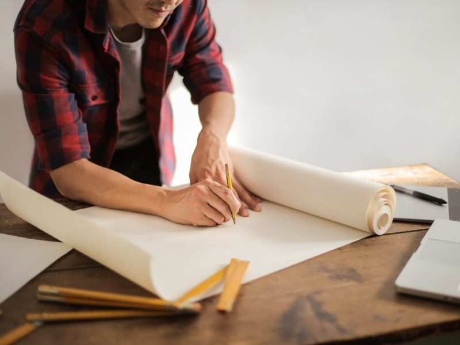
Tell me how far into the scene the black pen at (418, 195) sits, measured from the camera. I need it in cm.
156.8 centimetres
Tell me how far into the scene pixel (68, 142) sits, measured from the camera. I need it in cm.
158.2 centimetres
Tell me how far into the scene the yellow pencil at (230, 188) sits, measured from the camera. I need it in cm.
152.8 centimetres
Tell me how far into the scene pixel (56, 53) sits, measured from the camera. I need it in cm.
158.3 centimetres
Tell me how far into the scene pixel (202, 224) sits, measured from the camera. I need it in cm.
146.4 centimetres
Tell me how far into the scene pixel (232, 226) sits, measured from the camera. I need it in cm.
147.2 centimetres
